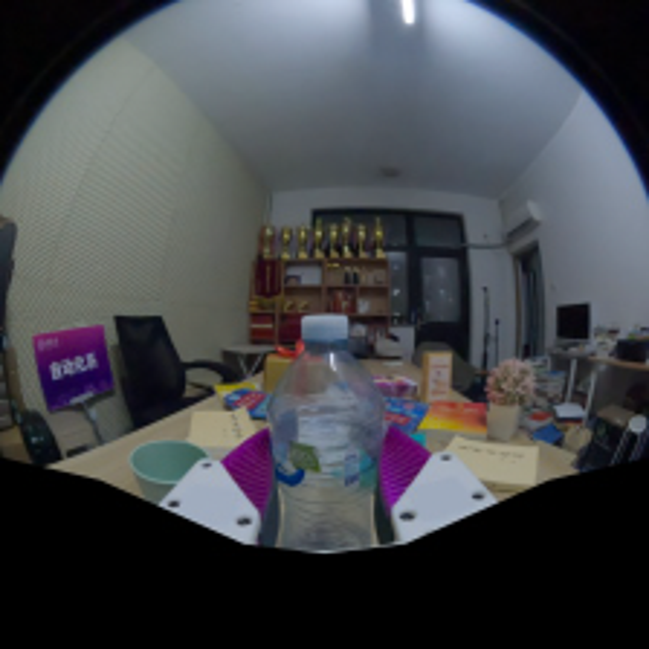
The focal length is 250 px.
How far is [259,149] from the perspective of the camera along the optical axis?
252.2 cm

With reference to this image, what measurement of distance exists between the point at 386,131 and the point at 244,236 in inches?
86.85

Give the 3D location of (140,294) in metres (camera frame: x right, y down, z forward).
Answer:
(-1.381, -0.216, 1.498)

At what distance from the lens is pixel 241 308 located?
316.2 centimetres

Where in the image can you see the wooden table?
(102, 459)

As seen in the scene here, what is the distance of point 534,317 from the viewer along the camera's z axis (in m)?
2.78

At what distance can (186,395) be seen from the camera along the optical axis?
1.58 m

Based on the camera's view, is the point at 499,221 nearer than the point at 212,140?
No

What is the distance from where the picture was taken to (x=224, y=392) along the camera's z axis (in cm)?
68.8

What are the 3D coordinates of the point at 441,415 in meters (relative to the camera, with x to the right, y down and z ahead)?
(0.287, 0.230, 0.552)

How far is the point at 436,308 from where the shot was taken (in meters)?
3.33

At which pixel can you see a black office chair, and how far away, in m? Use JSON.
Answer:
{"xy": [146, 363], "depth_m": 1.197}

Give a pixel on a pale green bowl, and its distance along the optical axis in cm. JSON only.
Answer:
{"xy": [169, 462], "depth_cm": 17.7}

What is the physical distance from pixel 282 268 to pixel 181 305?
1694mm

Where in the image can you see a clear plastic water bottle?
(325, 436)

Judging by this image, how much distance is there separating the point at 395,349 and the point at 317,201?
2496 millimetres

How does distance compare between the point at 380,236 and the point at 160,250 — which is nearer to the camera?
the point at 160,250

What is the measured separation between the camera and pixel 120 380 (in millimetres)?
1269

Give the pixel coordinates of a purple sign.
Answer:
(73, 369)

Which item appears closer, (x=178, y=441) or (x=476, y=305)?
(x=178, y=441)

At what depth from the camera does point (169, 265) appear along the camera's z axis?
5.895 feet

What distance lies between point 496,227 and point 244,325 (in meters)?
4.16
